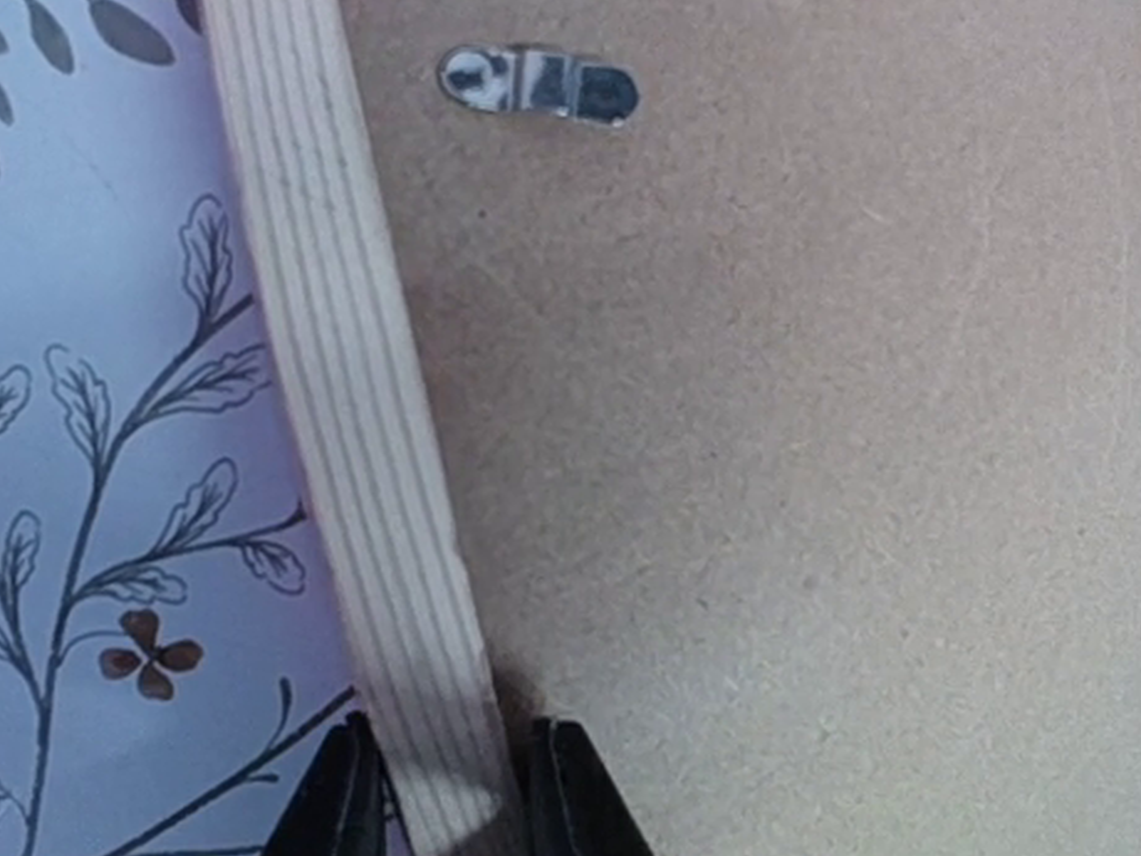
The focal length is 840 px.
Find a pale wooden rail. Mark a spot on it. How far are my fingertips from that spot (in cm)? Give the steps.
Where the fingertips would meet: pixel (456, 759), depth ≈ 9.4 cm
Pale wooden rail: pixel (327, 320), depth ≈ 8.6 cm
Ahead = object depth - fingertip depth = 8.6 - 9.4 = -0.8 cm
Right of the fingertips ≈ -1.3 cm
Down from the fingertips ≈ -5.3 cm
Total distance = sqrt(ahead^2 + right^2 + down^2) = sqrt((-0.8)^2 + (-1.3)^2 + (-5.3)^2) = 5.5 cm
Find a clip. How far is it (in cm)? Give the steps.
Position in the image: (538, 82)
Opposite edges: (436, 71), (640, 94)
Apparent size = sqrt((640 - 436)^2 + (94 - 71)^2) = 205 px
Real size ≈ 2.6 cm
Distance = focal length * real size / apparent size = 840 * 2.6 / 205 = 10.7 cm
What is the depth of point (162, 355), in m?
0.10
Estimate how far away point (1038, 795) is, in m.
0.12
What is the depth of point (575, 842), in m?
0.07
